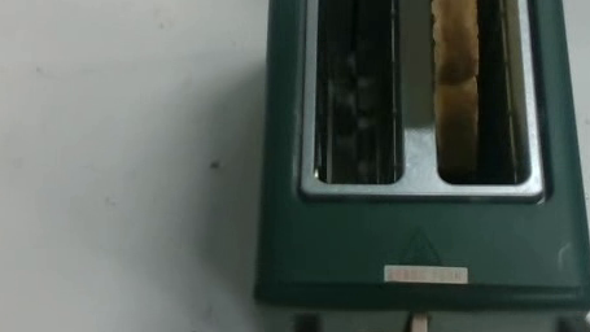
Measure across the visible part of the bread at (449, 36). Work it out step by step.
Real size: about 1.5 cm
Edge pixels: (431, 37), (477, 35)
Apparent size = sqrt((477 - 431)^2 + (37 - 35)^2) = 46 px
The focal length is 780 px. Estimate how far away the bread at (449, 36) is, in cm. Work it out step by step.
Distance = focal length * real size / apparent size = 780 * 1.5 / 46 = 25.4 cm
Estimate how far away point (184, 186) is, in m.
0.48
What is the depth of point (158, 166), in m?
0.49
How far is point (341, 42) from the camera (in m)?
0.41
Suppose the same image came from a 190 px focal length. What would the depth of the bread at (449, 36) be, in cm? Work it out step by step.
Distance = focal length * real size / apparent size = 190 * 1.5 / 46 = 6.2 cm
